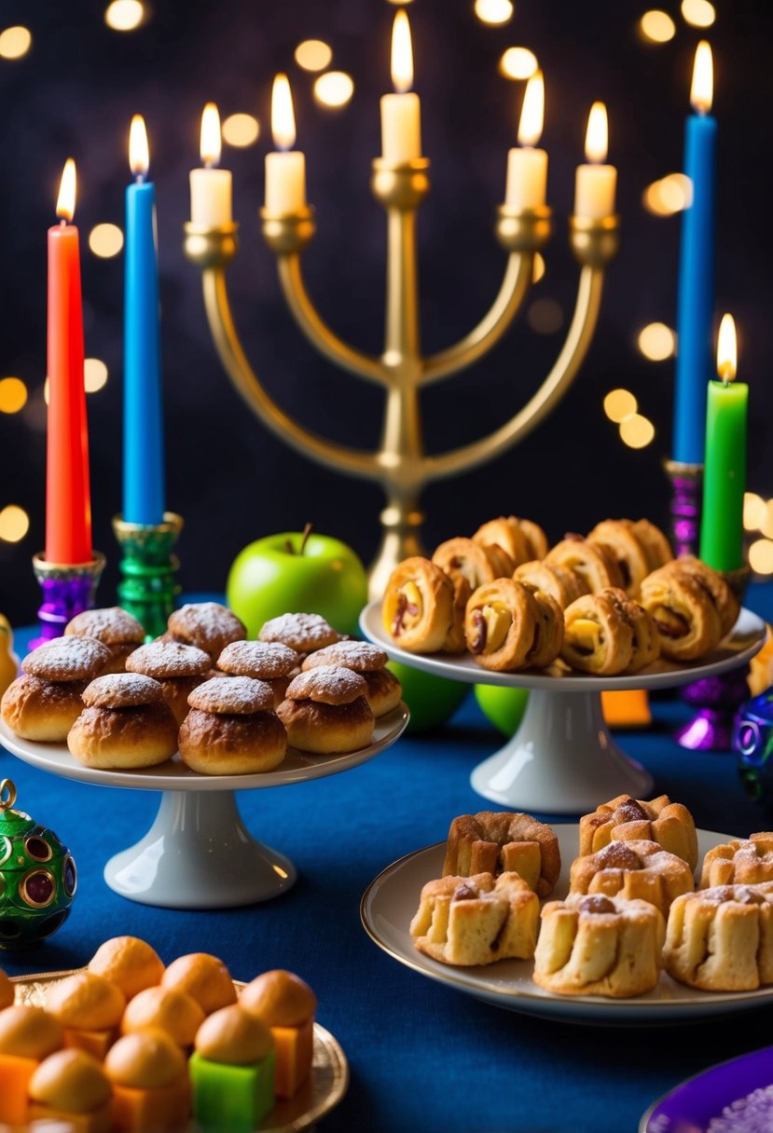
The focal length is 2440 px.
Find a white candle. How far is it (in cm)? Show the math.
Pixel: (401, 101)
Edges: (400, 163), (401, 9)
Size in the image = sqrt((401 - 400)**2 + (163 - 9)**2) = 154 px
True size ~ 9.6 cm
Depth = focal length * true size / size in the image = 2440 * 9.6 / 154 = 152.1 cm
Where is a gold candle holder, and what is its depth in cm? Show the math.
Pixel: (403, 341)
Edges: (226, 368), (596, 314)
Size in the image = sqrt((596 - 226)**2 + (368 - 314)**2) = 374 px
True size ~ 23.9 cm
Depth = focal length * true size / size in the image = 2440 * 23.9 / 374 = 155.9 cm
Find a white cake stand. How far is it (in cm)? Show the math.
Pixel: (567, 720)
Edges: (390, 656), (761, 646)
Size in the image = sqrt((761 - 390)**2 + (656 - 646)**2) = 371 px
True size ~ 20.2 cm
Depth = focal length * true size / size in the image = 2440 * 20.2 / 371 = 132.9 cm
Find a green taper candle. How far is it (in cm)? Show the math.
Pixel: (725, 460)
Edges: (721, 569), (727, 315)
Size in the image = sqrt((727 - 721)**2 + (569 - 315)**2) = 254 px
True size ~ 14.4 cm
Depth = focal length * true size / size in the image = 2440 * 14.4 / 254 = 138.3 cm
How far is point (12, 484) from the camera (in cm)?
180.8
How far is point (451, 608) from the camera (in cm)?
129.6
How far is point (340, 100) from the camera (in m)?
1.74
